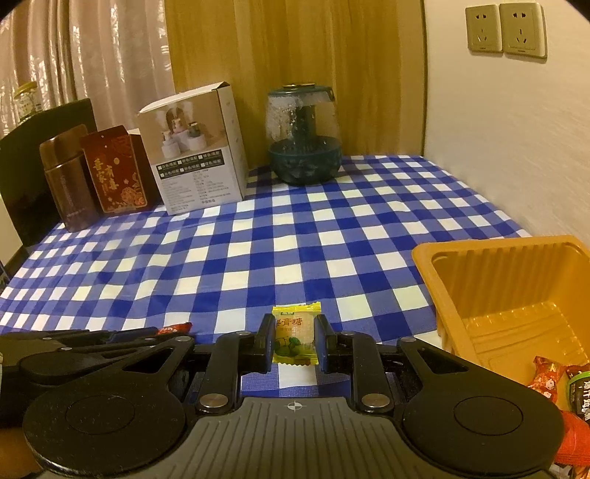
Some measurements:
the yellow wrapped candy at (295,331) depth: 5.3 in
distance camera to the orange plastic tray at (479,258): 7.2 in
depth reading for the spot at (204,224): 15.2 in
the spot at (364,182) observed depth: 17.5 in
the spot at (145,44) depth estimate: 35.9 in
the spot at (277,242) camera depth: 13.0 in
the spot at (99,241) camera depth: 15.1 in
